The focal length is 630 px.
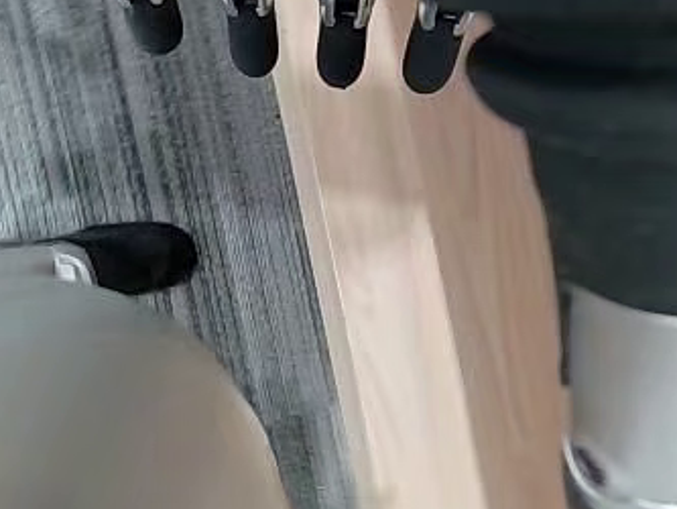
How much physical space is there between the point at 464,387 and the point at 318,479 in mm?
173

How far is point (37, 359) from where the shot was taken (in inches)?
6.68

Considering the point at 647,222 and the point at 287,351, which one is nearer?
the point at 647,222

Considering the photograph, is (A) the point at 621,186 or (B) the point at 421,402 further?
(B) the point at 421,402

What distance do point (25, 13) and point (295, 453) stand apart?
47.8cm

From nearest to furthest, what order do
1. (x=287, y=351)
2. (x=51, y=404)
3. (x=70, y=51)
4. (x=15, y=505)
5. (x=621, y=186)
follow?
1. (x=621, y=186)
2. (x=15, y=505)
3. (x=51, y=404)
4. (x=70, y=51)
5. (x=287, y=351)

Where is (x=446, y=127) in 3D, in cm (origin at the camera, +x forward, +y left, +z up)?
(60.5, -10.1, 12.1)

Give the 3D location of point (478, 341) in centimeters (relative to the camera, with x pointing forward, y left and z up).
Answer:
(62.3, -13.3, -8.1)

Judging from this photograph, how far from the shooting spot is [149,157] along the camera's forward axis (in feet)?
1.89

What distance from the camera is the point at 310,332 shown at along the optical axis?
63.9 cm

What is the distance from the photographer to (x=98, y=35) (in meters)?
0.55

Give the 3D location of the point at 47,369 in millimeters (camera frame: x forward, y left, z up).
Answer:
(167, 77, -30)

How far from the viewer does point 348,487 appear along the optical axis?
2.163 feet

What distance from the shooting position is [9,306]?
0.20 meters

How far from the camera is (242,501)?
0.17 metres

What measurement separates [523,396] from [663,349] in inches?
23.80

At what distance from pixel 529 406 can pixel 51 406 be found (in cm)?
56.0

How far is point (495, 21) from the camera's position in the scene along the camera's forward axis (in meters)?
0.06

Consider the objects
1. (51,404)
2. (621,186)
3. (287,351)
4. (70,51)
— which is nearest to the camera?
(621,186)

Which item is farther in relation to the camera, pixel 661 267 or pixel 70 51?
pixel 70 51

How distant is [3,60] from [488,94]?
0.57 meters

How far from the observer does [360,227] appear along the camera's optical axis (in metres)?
0.58

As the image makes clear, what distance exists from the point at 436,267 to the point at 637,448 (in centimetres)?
53.0
